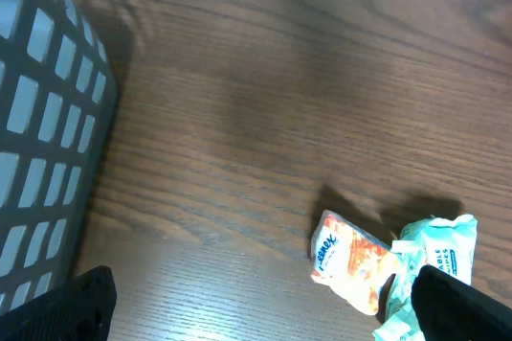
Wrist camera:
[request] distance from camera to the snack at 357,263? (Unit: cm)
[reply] 21.6 centimeters
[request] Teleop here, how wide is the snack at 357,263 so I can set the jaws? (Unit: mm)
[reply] 57 millimeters
